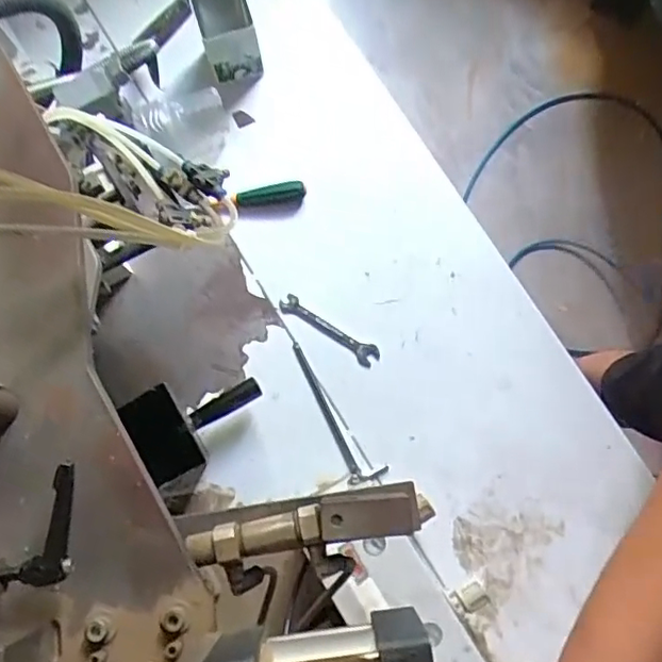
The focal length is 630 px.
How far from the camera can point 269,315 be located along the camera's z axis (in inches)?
29.46

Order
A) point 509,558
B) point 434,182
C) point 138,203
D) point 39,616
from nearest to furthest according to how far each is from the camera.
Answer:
point 39,616 → point 138,203 → point 509,558 → point 434,182

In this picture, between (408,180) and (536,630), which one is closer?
(536,630)

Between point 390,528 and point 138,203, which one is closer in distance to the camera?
point 390,528

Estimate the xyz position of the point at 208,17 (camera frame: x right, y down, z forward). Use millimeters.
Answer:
(-151, -384, 777)

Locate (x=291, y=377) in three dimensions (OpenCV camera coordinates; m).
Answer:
(-0.046, 0.054, 0.734)

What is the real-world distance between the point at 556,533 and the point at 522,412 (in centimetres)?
13.7

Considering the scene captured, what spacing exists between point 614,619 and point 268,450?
0.48m

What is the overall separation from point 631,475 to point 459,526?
0.657 ft

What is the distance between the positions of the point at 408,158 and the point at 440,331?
215 mm

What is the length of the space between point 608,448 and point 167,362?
51.2 centimetres

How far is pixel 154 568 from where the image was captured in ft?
1.32

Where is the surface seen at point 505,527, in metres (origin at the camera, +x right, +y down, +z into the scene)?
(0.193, 0.218, 0.705)

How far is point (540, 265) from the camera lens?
135.0 cm

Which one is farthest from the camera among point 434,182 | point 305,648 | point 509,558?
point 434,182

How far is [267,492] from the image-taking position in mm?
717

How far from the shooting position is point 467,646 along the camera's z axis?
1.993 ft

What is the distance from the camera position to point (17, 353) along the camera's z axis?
43.3cm

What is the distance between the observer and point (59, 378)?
42.6cm

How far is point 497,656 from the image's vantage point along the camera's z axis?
0.66 meters

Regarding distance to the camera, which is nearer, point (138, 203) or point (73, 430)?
point (73, 430)

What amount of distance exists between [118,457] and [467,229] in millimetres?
506

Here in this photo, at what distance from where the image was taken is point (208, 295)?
76.5 cm
